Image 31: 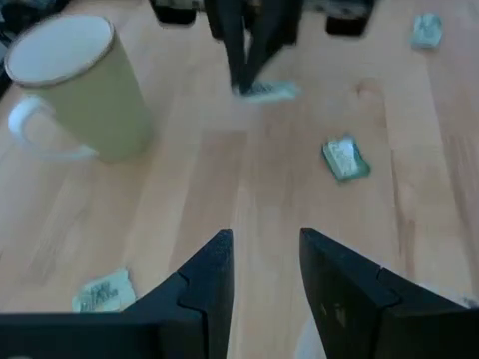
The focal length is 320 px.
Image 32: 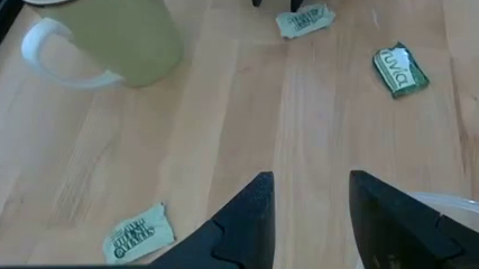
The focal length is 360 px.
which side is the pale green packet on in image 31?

right

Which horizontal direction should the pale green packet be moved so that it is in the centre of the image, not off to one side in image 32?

left

